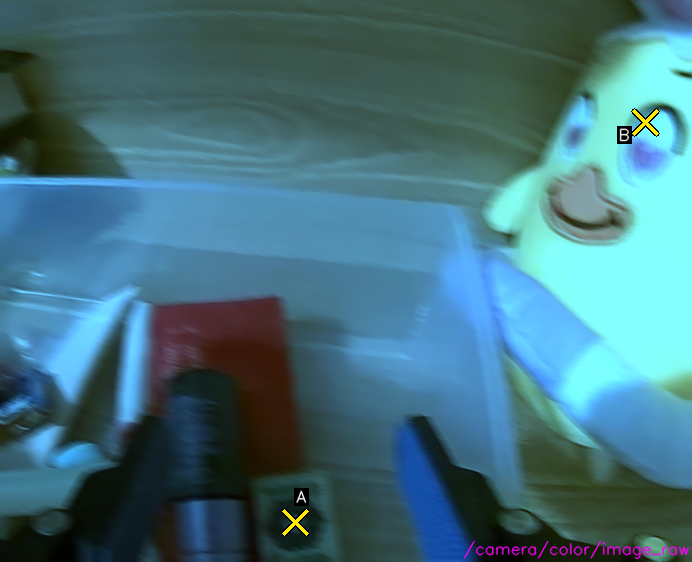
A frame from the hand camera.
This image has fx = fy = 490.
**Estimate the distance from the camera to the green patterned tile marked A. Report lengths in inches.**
Approximately 5.7 in.

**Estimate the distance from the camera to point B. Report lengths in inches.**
Approximately 5.3 in.

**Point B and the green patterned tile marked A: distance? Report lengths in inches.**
Approximately 6.9 in.

